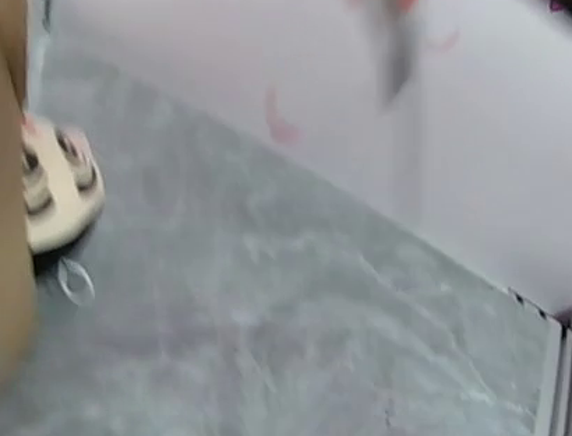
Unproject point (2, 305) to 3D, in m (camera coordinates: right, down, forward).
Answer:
(-0.139, 0.040, 0.260)

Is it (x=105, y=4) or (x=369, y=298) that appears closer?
(x=369, y=298)

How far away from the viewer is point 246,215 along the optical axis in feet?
1.571

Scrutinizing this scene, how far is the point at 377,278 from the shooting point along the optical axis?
1.559 ft

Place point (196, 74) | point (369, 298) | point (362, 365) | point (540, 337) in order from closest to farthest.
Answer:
point (362, 365)
point (369, 298)
point (540, 337)
point (196, 74)

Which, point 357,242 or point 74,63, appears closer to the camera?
point 357,242

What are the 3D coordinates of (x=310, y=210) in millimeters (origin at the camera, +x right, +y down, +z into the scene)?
(21, -7, 509)

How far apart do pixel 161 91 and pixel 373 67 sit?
208 mm

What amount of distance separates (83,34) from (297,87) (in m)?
0.282

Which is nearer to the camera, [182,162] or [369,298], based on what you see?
[369,298]

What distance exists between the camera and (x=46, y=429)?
0.298 meters

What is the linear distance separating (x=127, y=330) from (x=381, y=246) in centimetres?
23.6

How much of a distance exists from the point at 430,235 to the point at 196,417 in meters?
0.348

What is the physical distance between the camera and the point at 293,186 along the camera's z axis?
52.5 cm

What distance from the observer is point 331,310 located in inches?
17.08

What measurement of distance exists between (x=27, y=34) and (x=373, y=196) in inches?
18.22

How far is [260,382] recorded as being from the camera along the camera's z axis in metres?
0.369

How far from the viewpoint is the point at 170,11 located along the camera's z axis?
0.601m

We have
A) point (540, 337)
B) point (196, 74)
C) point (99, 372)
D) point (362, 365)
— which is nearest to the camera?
point (99, 372)

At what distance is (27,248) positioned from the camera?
0.268 metres

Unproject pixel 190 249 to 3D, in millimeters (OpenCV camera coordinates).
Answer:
(-71, 23, 432)

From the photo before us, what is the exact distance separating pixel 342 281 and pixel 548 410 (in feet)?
0.671

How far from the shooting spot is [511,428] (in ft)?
1.331
